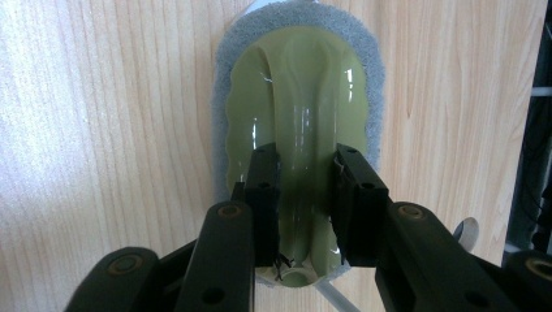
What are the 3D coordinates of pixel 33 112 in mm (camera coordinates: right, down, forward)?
(-114, -20, 132)

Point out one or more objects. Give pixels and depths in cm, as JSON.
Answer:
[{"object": "scrubbing brush", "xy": [296, 85], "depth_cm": 9.5}]

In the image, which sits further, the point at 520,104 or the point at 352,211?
the point at 520,104

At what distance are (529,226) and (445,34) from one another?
1995mm

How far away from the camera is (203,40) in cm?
15.9

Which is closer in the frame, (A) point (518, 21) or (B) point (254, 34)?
(B) point (254, 34)

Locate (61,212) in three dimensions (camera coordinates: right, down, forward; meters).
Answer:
(-0.111, 0.030, 0.145)

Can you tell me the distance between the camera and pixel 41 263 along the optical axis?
0.478 feet

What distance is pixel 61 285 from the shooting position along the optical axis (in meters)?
0.152

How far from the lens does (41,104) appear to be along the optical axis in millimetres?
133

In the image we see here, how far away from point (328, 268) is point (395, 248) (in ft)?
0.132

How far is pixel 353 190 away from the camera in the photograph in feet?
0.254

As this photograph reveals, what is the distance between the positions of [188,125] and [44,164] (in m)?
0.071

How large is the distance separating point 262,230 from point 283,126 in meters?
0.036

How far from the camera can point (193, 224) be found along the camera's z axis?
0.177 meters

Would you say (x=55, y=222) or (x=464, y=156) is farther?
(x=464, y=156)

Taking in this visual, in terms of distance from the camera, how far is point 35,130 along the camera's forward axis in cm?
13.4

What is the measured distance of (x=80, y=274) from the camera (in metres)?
0.155
